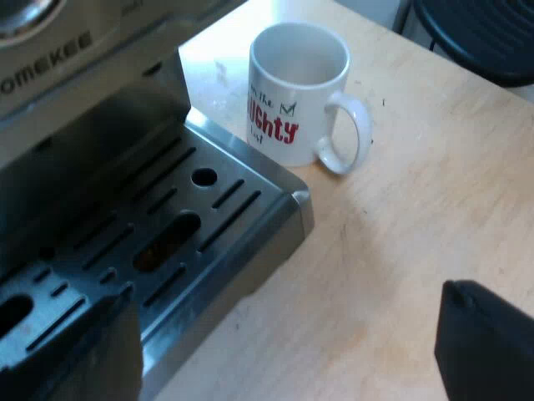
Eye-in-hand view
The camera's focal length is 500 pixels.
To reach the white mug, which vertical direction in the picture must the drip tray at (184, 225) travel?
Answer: Up.
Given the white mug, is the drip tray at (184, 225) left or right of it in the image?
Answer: Left.
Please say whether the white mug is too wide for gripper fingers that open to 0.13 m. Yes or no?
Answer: No.
